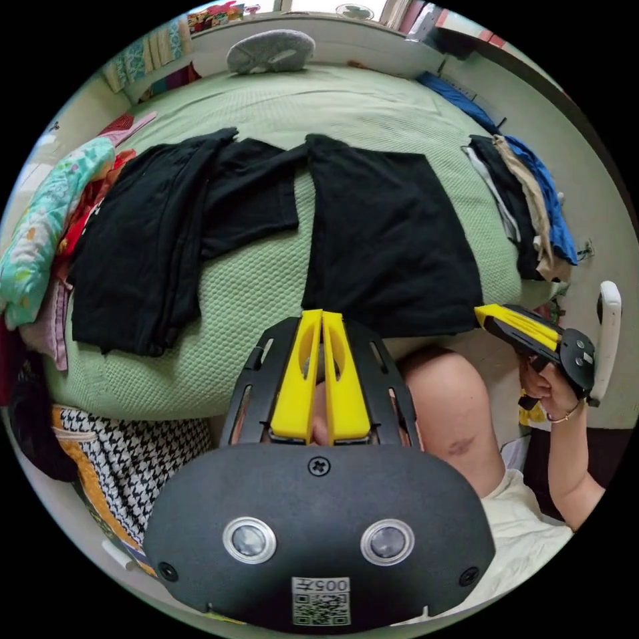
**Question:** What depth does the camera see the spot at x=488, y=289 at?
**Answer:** 10.5 in from the camera.

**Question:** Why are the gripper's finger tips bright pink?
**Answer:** The gripper's finger tips are yellow, not pink.

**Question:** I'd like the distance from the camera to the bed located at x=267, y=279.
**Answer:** The depth is 9.3 in.

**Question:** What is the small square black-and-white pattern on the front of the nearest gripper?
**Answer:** A QR code

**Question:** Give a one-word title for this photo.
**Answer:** Laundry

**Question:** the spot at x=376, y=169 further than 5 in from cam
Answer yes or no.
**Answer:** Yes

